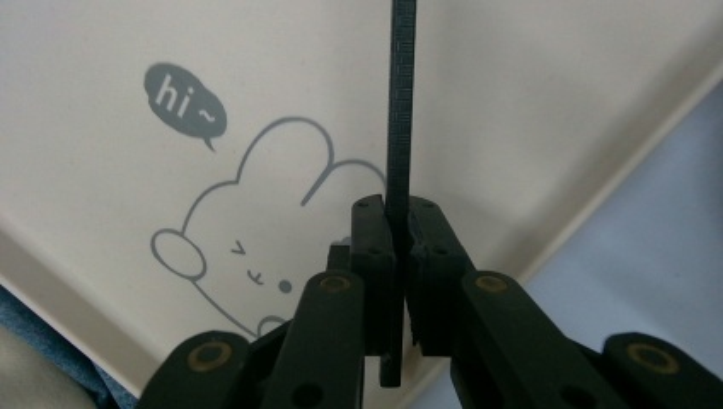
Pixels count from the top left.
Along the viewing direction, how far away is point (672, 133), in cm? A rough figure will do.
About 10 centimeters
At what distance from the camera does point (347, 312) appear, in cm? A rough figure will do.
About 6 centimeters
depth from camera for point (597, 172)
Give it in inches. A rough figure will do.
About 4 inches
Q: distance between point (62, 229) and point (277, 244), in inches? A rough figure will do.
About 3 inches
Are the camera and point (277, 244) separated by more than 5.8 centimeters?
Yes
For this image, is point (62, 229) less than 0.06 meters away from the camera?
No
